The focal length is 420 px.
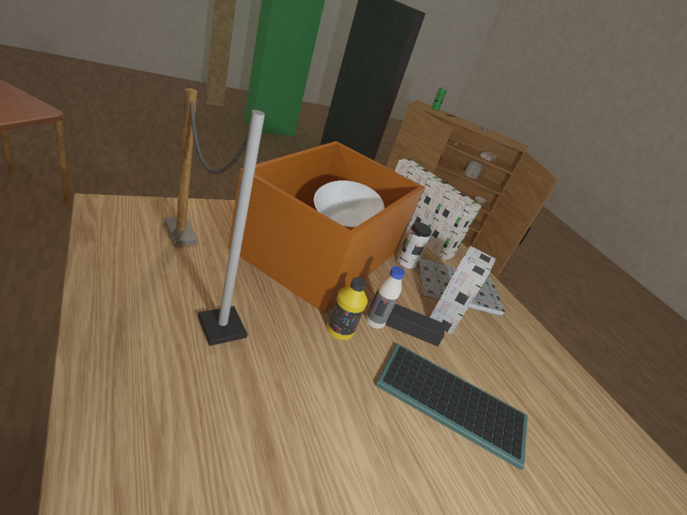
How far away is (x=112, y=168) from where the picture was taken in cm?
238.9

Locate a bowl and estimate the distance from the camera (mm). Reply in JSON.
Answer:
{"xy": [348, 202], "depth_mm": 1117}

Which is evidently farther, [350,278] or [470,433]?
[350,278]

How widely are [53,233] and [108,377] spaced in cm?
150.2

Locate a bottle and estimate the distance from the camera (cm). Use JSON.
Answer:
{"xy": [348, 310], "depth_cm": 84.6}

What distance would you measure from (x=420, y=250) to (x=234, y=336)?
1.887 feet

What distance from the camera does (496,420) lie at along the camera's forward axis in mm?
817

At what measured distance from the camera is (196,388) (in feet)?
2.321

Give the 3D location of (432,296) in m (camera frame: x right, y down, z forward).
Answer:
(0.237, 0.104, 1.110)

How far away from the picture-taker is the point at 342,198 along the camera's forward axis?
111.6 centimetres

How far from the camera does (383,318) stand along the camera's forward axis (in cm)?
93.8

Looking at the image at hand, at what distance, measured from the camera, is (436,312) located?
1006 millimetres

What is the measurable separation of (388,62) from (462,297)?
2207mm

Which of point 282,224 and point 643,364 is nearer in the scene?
point 282,224

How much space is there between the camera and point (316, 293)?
3.065ft

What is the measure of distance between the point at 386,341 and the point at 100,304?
0.583 meters

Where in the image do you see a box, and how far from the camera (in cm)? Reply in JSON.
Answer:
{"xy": [463, 287], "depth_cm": 94.7}

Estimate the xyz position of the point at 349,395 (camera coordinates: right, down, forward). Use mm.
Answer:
(12, 260, 786)

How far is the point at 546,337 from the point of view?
3.662ft

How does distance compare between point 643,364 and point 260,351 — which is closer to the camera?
point 260,351
